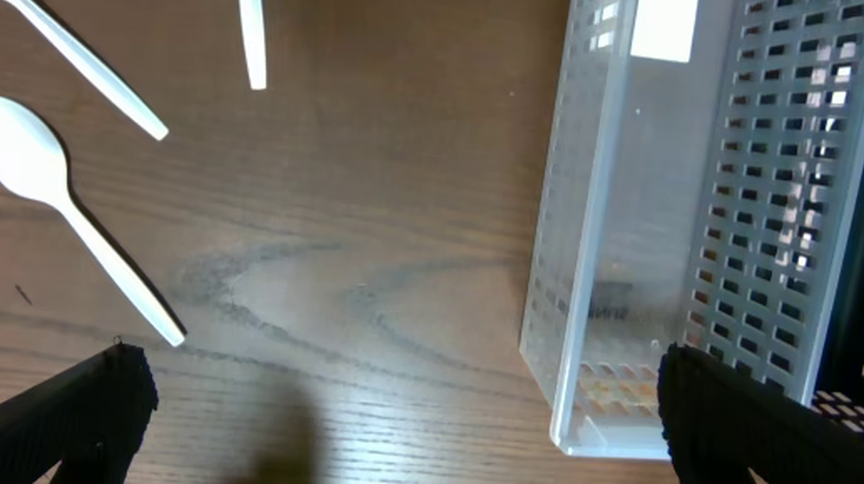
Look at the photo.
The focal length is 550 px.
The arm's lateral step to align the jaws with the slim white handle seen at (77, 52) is 17 cm to the left.
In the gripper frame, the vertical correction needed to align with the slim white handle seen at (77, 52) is 1 cm up.
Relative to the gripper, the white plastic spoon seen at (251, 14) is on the left.
